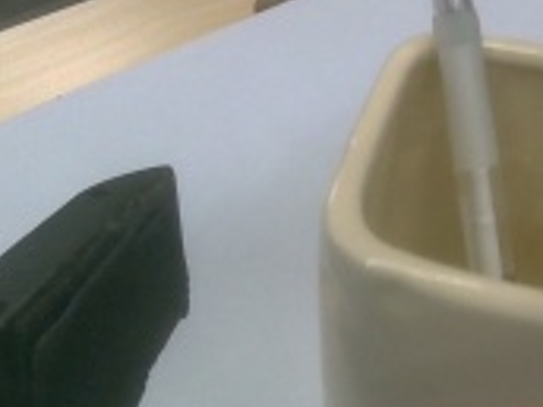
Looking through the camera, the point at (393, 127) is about 0.152 m away.
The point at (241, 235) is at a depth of 0.269 m.
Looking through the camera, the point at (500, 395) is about 0.132 m away.
